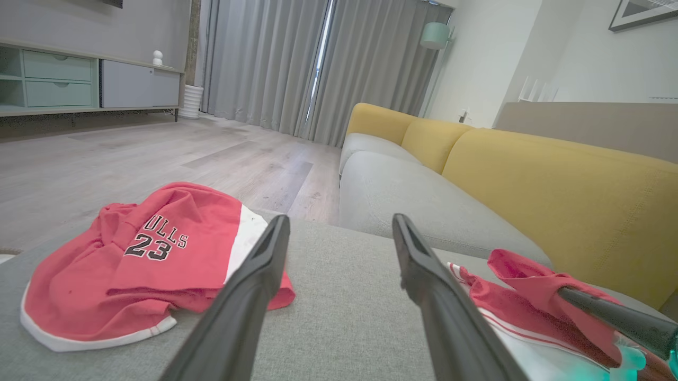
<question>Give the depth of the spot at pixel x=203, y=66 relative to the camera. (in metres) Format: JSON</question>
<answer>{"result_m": 3.26}</answer>
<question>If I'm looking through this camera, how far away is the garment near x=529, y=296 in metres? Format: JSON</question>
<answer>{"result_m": 0.26}</answer>
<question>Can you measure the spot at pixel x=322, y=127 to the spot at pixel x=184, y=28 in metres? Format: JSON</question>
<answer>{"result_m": 1.88}</answer>
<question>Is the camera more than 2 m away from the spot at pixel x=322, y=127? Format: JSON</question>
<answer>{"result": true}</answer>
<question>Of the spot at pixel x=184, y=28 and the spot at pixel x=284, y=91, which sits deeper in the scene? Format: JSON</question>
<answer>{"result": "spot at pixel x=284, y=91"}</answer>
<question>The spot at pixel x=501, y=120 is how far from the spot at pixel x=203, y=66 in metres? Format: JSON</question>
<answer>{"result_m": 3.44}</answer>
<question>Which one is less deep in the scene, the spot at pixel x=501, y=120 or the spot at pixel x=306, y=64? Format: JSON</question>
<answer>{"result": "spot at pixel x=501, y=120"}</answer>
